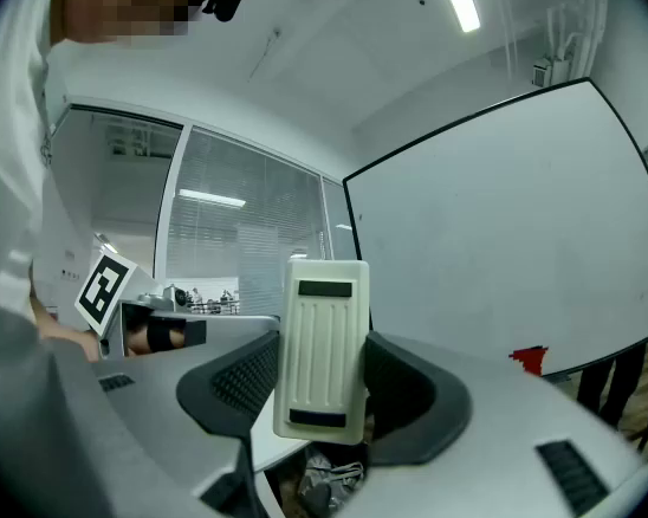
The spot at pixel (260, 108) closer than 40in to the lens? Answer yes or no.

No.

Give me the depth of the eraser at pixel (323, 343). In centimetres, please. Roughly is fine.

Estimated at 10cm.

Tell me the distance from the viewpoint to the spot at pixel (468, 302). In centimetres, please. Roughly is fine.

46cm, roughly.

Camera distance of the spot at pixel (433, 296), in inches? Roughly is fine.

About 21in.

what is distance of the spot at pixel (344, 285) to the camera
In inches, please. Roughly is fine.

It's 4in away.

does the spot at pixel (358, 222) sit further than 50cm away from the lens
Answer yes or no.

Yes.

